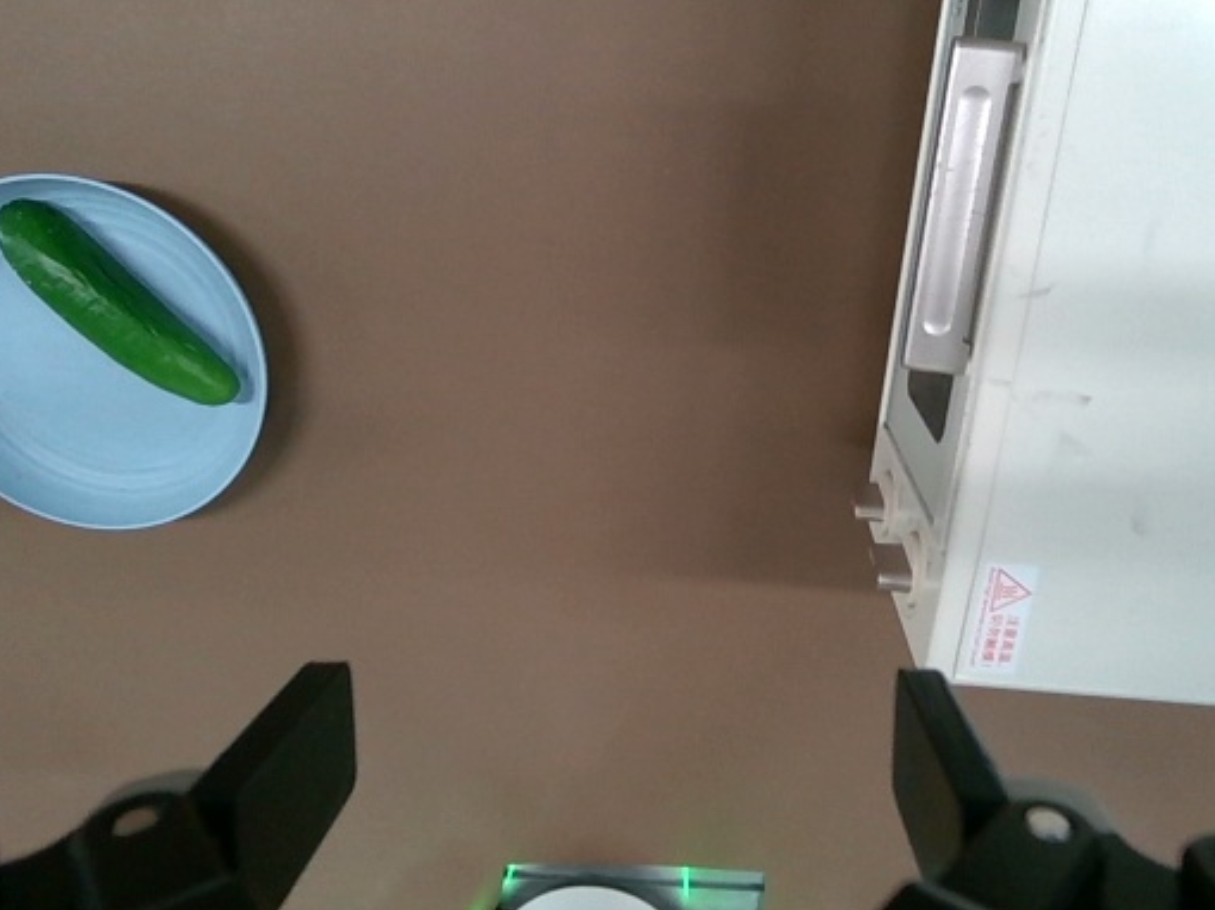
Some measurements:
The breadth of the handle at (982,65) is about 2 centimeters.
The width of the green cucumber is 4 centimeters.
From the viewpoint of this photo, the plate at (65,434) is 59 centimeters away.
